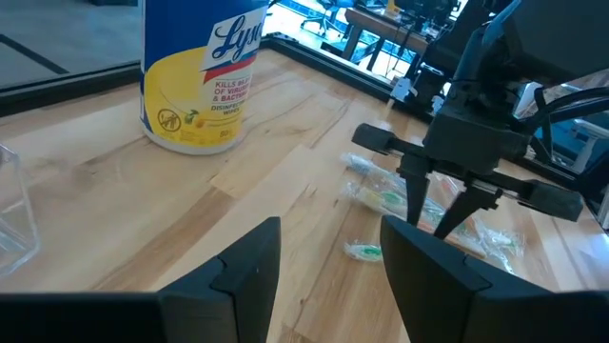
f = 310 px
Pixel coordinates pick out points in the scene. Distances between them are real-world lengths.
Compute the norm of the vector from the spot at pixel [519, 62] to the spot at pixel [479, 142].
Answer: 6.2 cm.
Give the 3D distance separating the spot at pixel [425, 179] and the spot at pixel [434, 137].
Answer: 4.1 cm.
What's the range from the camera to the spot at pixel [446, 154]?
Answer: 24.5 cm.
